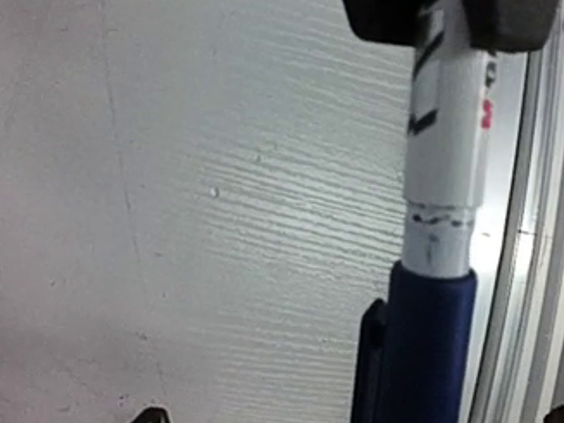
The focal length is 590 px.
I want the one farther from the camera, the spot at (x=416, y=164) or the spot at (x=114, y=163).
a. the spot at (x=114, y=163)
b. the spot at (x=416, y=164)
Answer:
a
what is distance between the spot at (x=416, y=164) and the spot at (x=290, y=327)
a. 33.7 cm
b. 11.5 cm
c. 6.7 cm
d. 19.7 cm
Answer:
d
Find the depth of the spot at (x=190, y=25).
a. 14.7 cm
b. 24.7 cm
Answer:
b
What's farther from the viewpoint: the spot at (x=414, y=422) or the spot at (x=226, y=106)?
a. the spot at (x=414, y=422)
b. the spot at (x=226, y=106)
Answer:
b
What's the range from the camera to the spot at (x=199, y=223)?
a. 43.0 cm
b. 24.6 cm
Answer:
b
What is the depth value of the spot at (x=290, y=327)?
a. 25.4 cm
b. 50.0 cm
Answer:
a
